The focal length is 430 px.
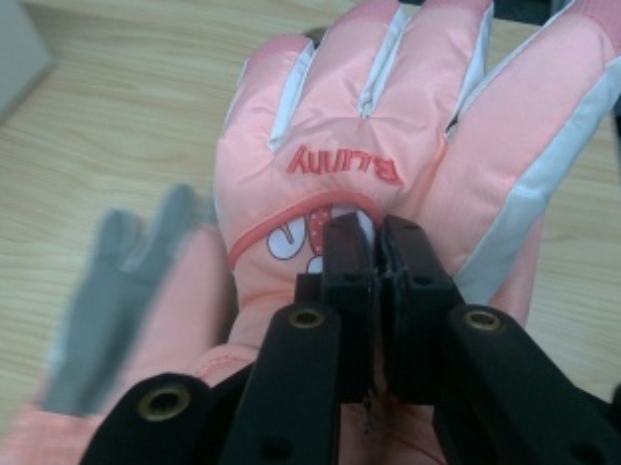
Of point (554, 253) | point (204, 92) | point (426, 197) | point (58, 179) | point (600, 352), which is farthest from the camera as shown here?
point (204, 92)

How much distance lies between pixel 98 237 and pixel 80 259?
18 mm

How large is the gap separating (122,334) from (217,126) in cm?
17.6

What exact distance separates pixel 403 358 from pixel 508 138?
0.223 feet

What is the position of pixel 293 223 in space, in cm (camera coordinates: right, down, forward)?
(-0.5, -0.3, 13.5)

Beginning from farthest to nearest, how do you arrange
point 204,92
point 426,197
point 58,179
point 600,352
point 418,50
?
point 204,92, point 58,179, point 600,352, point 418,50, point 426,197

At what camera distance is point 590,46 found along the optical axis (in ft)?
0.36

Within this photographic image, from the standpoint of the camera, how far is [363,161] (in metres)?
0.13

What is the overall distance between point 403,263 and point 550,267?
23.1 centimetres

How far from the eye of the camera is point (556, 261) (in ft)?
0.90

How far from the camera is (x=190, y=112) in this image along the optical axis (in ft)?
1.14

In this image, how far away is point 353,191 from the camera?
12.9 centimetres

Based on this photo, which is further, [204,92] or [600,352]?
[204,92]

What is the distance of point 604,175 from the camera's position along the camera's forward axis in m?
0.31

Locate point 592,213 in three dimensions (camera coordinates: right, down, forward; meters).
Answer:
(0.197, -0.013, 0.295)

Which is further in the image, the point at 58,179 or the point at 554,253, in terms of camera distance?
the point at 58,179

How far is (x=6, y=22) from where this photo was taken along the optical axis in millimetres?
324

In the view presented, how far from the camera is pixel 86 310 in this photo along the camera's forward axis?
0.789 ft

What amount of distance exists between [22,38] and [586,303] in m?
0.45

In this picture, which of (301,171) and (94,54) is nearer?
(301,171)

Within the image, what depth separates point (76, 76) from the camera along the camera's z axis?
0.37m

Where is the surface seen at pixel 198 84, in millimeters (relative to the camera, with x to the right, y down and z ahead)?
(-94, -124, 365)

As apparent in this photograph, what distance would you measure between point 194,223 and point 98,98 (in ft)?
0.53
